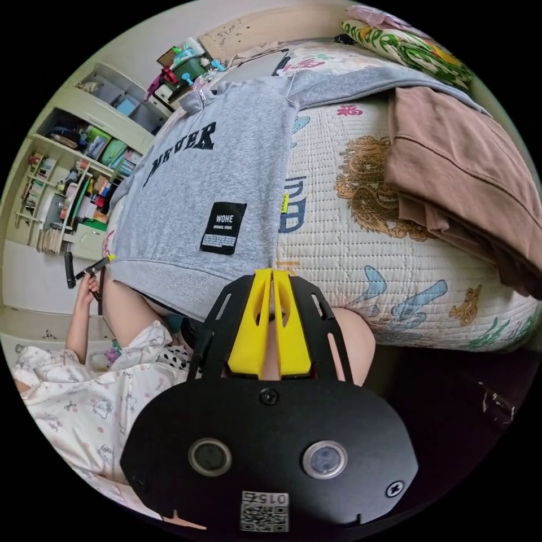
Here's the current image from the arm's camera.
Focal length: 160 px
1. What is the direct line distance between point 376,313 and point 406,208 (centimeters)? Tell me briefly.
My estimate is 14 cm.
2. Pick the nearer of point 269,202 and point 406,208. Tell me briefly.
Point 406,208, by the look of it.
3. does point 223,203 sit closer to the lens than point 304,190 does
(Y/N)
N
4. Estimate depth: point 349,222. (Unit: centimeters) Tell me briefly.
Around 17 cm.
